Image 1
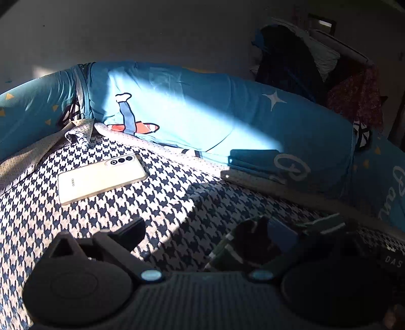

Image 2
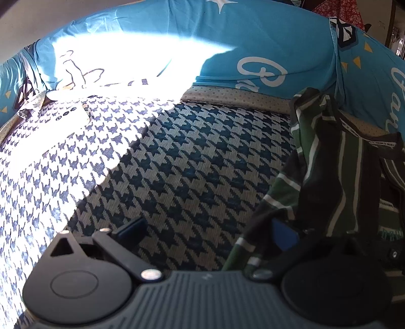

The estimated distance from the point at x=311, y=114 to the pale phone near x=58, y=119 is 38.4 cm.
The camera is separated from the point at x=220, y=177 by 18.5 cm.
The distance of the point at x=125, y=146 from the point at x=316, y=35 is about 32.4 cm.
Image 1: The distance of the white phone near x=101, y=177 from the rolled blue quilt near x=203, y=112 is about 22.8 cm.
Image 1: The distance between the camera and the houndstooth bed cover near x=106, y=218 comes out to 24.4 cm.
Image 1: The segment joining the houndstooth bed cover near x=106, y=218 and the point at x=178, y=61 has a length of 84.8 cm.
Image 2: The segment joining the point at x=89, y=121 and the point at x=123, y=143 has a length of 9.6 cm.
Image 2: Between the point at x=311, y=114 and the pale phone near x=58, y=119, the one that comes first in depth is the point at x=311, y=114.
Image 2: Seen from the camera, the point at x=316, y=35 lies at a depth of 19.5 cm.
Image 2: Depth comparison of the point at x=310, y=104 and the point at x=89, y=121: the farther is the point at x=89, y=121.
